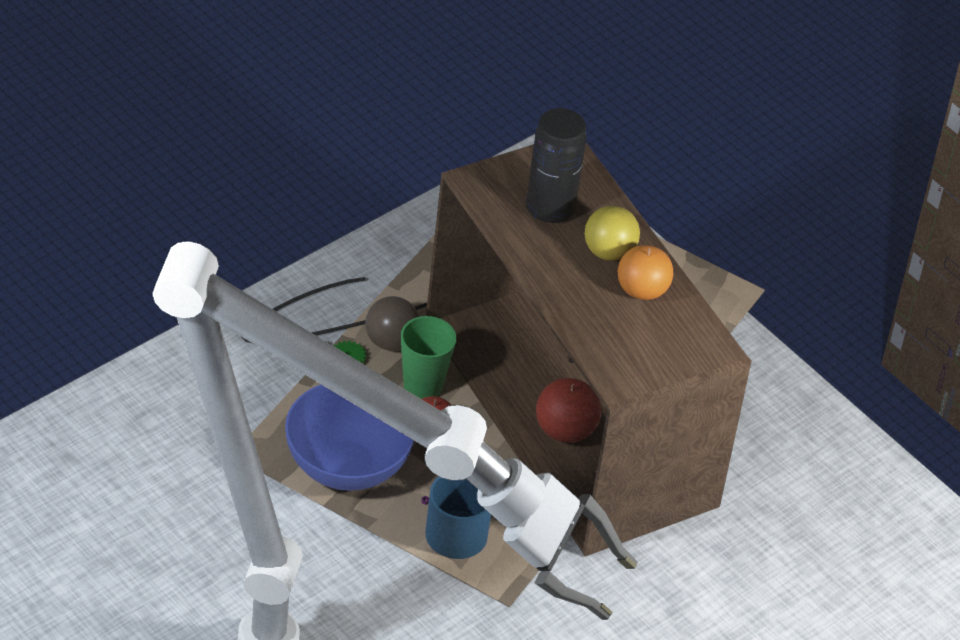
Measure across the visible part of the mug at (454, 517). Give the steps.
Actual span ~ 7.6 cm
Opposite edges: (427, 514), (489, 522)
Span in the image = sqrt((489 - 427)**2 + (522 - 514)**2) = 63 px
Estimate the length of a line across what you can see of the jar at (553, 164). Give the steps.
Actual span ~ 6.1 cm
Opposite edges: (531, 161), (581, 169)
Span in the image = sqrt((581 - 531)**2 + (169 - 161)**2) = 51 px
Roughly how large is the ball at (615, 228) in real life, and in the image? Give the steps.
Actual span ~ 6.5 cm
Opposite edges: (591, 249), (632, 214)
Span in the image = sqrt((632 - 591)**2 + (249 - 214)**2) = 54 px
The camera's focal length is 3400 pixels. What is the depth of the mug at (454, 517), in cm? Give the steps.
Depth = focal length * actual span / span in the image = 3400 * 7.6 / 63 = 410.2 cm
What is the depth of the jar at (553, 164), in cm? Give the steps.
Depth = focal length * actual span / span in the image = 3400 * 6.1 / 51 = 406.7 cm
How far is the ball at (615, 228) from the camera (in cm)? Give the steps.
Depth = focal length * actual span / span in the image = 3400 * 6.5 / 54 = 409.3 cm
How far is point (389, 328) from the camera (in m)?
4.308
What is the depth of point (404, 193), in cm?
581.9
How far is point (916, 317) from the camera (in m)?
5.504
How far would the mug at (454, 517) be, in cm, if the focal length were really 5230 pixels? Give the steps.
Depth = focal length * actual span / span in the image = 5230 * 7.6 / 63 = 630.9 cm
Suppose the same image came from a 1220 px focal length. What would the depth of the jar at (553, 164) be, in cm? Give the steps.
Depth = focal length * actual span / span in the image = 1220 * 6.1 / 51 = 145.9 cm
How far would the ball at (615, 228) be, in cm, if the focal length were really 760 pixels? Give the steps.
Depth = focal length * actual span / span in the image = 760 * 6.5 / 54 = 91.5 cm
